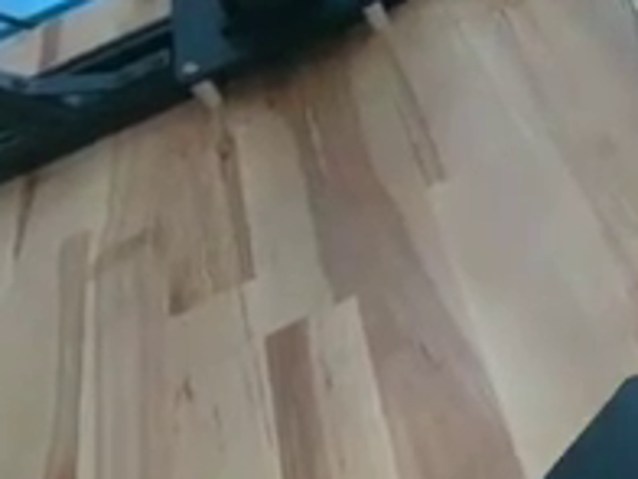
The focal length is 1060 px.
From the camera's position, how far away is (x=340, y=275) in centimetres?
48.8

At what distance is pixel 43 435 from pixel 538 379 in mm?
229

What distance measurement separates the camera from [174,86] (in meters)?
0.653

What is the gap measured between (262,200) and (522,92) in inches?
5.60

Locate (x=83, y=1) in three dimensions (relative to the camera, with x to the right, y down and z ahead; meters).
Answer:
(-0.160, -0.169, 0.807)

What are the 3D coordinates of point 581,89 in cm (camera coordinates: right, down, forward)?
(12.7, -7.3, 50.2)

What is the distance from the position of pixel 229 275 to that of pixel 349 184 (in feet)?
0.235

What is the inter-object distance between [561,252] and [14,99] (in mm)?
351

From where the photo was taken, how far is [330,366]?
0.451 m

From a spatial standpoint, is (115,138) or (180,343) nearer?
(180,343)

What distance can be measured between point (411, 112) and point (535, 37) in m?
0.077

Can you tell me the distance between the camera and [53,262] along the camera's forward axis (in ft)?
1.957

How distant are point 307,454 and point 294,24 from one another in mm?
285

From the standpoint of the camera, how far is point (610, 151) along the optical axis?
46.2 centimetres

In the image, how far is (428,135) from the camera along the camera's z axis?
530 millimetres

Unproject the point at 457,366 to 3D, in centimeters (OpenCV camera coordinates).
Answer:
(5.5, 5.0, 41.8)

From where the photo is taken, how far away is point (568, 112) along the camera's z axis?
49.4 cm

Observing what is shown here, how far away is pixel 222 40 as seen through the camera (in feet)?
2.087

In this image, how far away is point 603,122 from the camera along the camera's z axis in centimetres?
47.9
